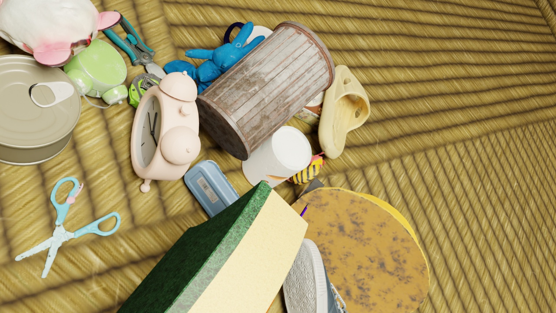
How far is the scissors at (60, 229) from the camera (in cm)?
53.3
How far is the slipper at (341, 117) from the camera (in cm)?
83.3
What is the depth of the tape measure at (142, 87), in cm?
64.6
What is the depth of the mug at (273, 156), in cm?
69.3
